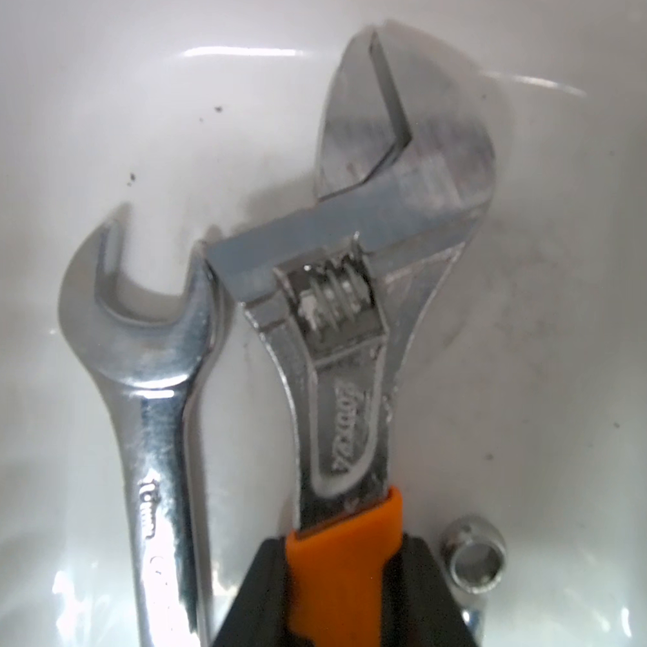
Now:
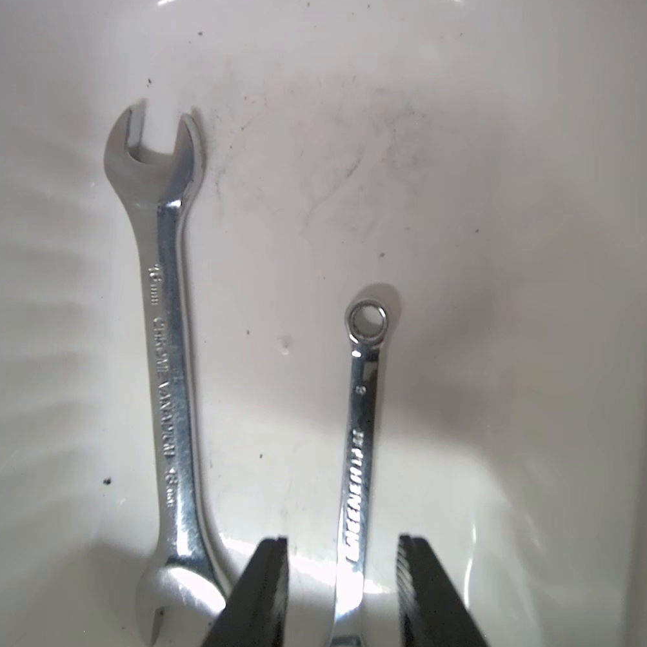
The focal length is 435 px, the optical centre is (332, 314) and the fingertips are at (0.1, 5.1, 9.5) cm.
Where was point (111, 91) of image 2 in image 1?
[68, 201]
